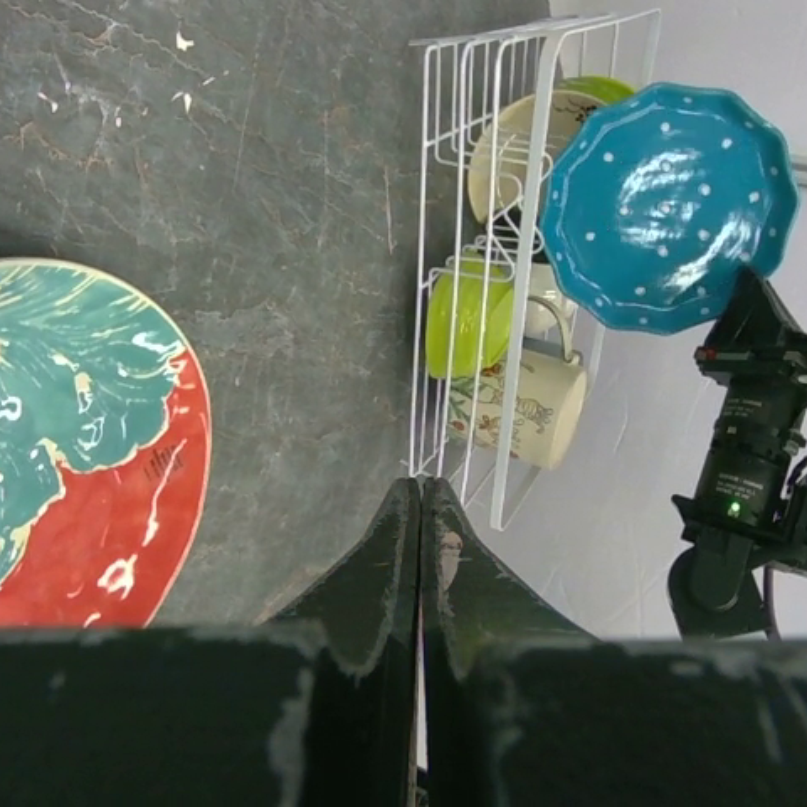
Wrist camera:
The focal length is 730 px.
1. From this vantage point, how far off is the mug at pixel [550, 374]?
The mug at pixel [550, 374] sits about 648 millimetres away.
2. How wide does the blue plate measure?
Somewhere near 164 millimetres.
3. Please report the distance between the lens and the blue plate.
That's 563 millimetres.
